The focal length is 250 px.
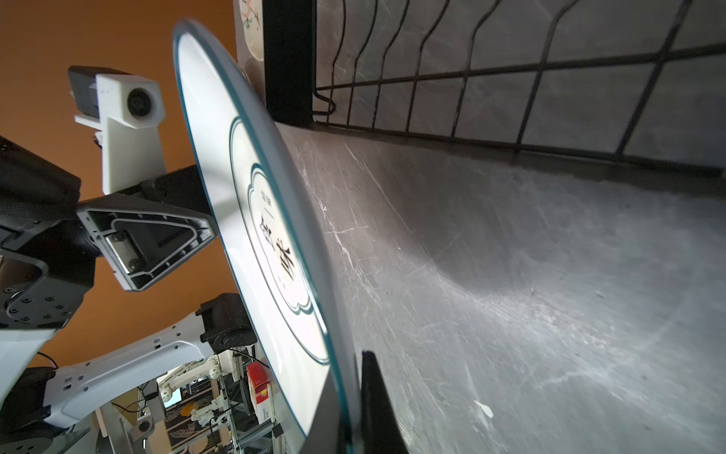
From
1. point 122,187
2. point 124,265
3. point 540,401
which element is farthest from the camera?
point 122,187

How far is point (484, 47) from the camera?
0.490 ft

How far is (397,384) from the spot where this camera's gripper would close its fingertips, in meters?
0.21

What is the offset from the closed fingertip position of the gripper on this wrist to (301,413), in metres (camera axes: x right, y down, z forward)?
(-0.037, 0.070, 0.076)

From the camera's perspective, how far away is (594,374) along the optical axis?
0.441 ft

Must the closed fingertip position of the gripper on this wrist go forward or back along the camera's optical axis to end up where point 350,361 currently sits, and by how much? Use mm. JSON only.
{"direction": "back", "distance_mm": 33}

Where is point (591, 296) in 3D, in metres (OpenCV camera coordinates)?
(0.121, 0.036, 0.130)

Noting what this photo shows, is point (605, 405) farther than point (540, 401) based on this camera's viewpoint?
No

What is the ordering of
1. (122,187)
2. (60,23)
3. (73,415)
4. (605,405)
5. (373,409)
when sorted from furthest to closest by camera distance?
1. (60,23)
2. (73,415)
3. (122,187)
4. (605,405)
5. (373,409)

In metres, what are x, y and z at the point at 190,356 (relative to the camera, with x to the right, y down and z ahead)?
(-0.268, 0.205, 0.416)

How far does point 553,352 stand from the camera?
148 millimetres

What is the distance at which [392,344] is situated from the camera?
0.887 feet

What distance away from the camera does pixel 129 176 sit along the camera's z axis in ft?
0.69

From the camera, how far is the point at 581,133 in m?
0.12

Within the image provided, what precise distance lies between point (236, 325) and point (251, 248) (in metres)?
0.34

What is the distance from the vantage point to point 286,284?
0.529ft

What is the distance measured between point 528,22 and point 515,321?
0.16 m

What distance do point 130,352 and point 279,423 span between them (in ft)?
1.90

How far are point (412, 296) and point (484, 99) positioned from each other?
159 mm

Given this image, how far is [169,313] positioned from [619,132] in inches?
35.85

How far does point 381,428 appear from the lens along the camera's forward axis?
0.06m

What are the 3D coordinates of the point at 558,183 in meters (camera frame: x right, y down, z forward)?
(0.106, -0.019, 0.133)

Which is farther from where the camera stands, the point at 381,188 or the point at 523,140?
the point at 381,188

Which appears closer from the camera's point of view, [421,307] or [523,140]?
[523,140]

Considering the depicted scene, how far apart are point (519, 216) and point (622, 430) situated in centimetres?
11.1

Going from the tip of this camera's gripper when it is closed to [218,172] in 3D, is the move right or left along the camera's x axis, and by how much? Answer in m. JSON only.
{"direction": "left", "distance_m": 0.093}

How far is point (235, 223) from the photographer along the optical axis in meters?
0.18
